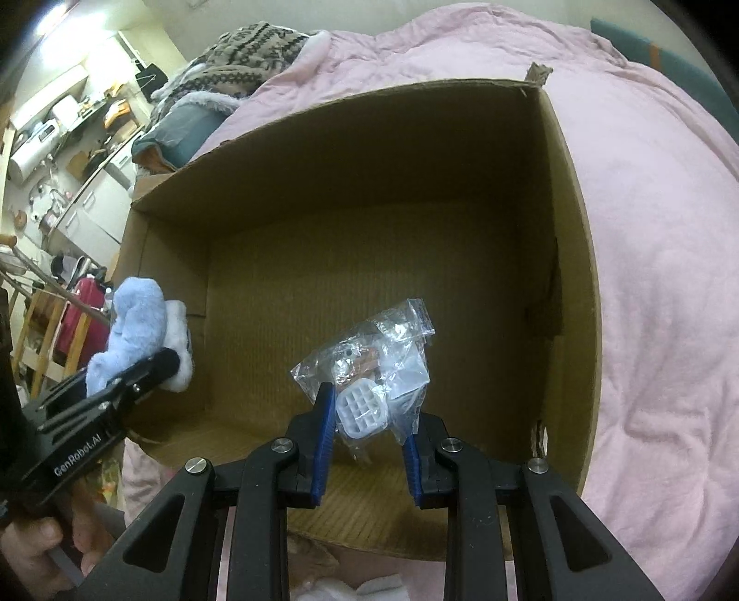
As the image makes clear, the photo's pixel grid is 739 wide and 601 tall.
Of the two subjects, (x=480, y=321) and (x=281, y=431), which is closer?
(x=480, y=321)

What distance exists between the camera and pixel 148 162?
0.350 m

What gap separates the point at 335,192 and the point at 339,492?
179 millimetres

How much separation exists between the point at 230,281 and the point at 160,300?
0.285 ft

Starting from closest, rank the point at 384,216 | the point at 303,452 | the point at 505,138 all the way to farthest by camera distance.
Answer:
the point at 303,452 < the point at 505,138 < the point at 384,216

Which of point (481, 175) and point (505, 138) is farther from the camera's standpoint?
point (481, 175)

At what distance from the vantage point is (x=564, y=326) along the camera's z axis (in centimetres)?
8.7

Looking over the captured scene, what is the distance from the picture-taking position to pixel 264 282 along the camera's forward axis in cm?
22.1

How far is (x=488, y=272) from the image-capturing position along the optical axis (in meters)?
0.165

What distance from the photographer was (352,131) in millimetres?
114

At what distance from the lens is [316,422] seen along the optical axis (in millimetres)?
91

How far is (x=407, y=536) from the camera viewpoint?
8.7cm

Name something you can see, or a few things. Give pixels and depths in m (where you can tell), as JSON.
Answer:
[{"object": "plush", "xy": [138, 333], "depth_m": 0.134}, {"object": "box floor", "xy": [323, 278], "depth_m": 0.203}, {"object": "clear bag", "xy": [378, 352]}]

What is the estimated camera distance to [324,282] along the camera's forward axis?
20.2 cm

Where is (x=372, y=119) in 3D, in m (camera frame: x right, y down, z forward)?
(0.002, -0.090, 0.105)

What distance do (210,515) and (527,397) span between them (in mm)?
156

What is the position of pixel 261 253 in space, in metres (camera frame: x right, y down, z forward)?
(-0.090, -0.057, 0.225)

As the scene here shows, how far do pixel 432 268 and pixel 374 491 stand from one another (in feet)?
0.448
